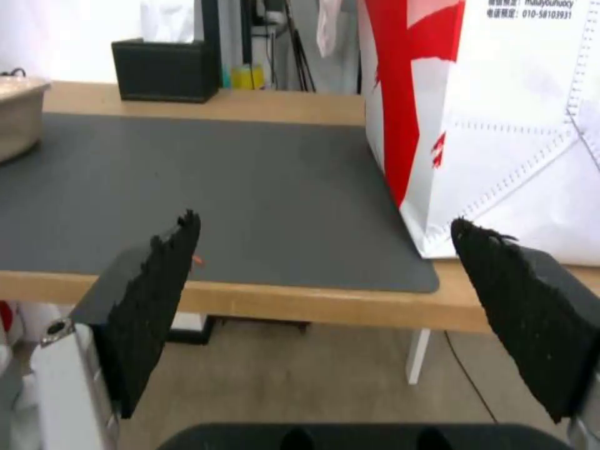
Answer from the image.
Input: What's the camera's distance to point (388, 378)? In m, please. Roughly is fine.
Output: About 1.39m
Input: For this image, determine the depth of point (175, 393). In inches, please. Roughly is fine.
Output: About 49in
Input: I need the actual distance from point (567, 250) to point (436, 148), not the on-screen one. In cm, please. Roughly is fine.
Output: About 16cm
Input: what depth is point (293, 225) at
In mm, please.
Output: About 355mm
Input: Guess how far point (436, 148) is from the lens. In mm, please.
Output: About 270mm
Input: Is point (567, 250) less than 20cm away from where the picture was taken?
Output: No
